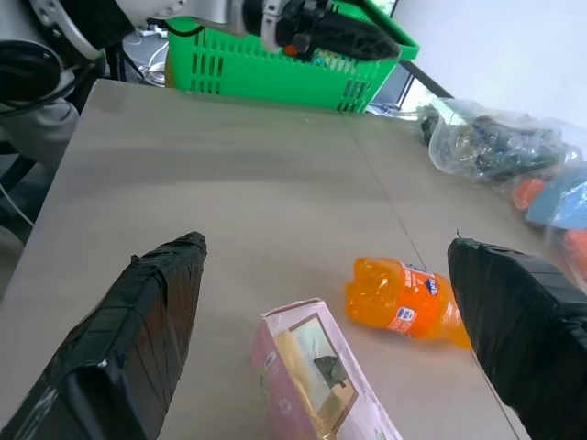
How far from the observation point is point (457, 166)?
551 mm

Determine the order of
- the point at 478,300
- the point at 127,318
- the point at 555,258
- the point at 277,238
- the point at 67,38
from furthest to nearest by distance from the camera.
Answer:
the point at 555,258 > the point at 277,238 > the point at 67,38 > the point at 478,300 > the point at 127,318

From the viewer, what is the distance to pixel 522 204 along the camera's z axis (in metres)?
0.53

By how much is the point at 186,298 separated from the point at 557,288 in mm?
77

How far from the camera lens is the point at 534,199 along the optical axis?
0.51m

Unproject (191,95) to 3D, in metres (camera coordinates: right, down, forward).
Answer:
(-0.150, -0.192, 0.553)

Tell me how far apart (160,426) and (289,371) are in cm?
16.0

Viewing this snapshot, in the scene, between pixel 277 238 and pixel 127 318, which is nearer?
pixel 127 318

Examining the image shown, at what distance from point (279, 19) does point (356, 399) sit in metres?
0.30

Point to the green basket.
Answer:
[293,70]

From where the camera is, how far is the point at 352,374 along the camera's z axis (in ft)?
0.75

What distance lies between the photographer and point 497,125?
1.847 ft

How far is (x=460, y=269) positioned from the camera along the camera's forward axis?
96mm

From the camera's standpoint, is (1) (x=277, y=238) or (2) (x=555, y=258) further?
(2) (x=555, y=258)

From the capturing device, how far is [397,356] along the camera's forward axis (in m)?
0.30

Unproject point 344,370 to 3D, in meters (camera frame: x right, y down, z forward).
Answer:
(0.036, 0.096, 0.230)

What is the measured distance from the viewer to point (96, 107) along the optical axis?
0.47 metres

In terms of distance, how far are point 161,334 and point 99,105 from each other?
0.50 m
